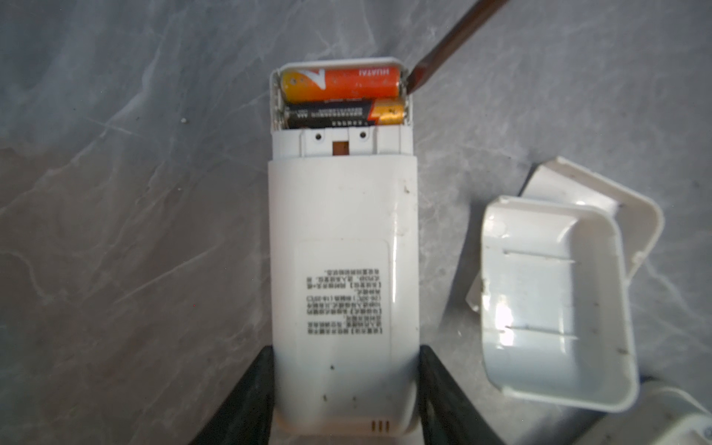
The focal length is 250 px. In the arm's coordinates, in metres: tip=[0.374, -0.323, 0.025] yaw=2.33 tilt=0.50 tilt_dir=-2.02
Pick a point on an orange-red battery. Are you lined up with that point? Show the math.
Orange-red battery: pixel (364, 82)
Spot straight below the gripper: (345, 362)
Gap right in the picture ≈ 0.009 m
Gap up in the picture ≈ 0.095 m
Picture right, in the arm's axes = (cos(yaw), sin(yaw)) = (cos(2.33), sin(2.33)) = (-0.688, 0.725)
Picture up, in the arm's axes = (-sin(yaw), cos(yaw)) = (-0.725, -0.688)
Move = gap right × picture right + gap up × picture up = 0.009 × (-0.688, 0.725) + 0.095 × (-0.725, -0.688) = (-0.075, -0.059) m
Goal = tip + move = (0.374, -0.323) + (-0.075, -0.059) = (0.299, -0.382) m
Distance to move = √((-0.075)² + (-0.059)²) = 0.095 m
Lined up (within 0.02 m)? 0.095 ≥ 0.02, so no
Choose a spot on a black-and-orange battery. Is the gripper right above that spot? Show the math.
Black-and-orange battery: pixel (374, 112)
Spot straight below the gripper: (345, 362)
Gap right in the picture ≈ 0.012 m
Gap up in the picture ≈ 0.085 m
Picture right, in the arm's axes = (cos(yaw), sin(yaw)) = (cos(2.33), sin(2.33)) = (-0.688, 0.725)
Picture up, in the arm's axes = (-sin(yaw), cos(yaw)) = (-0.725, -0.688)
Move = gap right × picture right + gap up × picture up = 0.012 × (-0.688, 0.725) + 0.085 × (-0.725, -0.688) = (-0.070, -0.050) m
Goal = tip + move = (0.374, -0.323) + (-0.070, -0.050) = (0.304, -0.373) m
Distance to move = √((-0.070)² + (-0.050)²) = 0.086 m
Lined up (within 0.02 m)? 0.086 ≥ 0.02, so no
